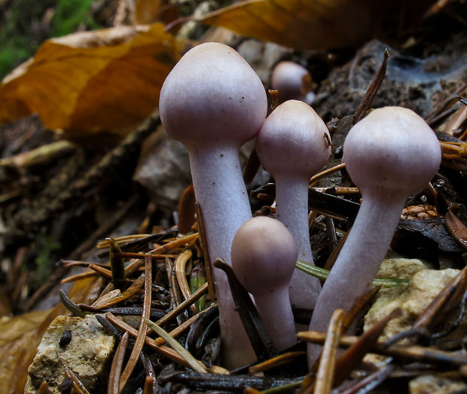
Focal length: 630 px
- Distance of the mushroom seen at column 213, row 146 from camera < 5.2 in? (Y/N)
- Y
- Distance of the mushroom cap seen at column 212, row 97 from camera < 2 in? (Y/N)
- N
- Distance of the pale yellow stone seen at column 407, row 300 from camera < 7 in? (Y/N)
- Y
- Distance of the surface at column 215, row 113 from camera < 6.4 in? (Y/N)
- Y
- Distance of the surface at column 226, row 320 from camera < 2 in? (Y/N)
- N
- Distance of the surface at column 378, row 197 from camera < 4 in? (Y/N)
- Y
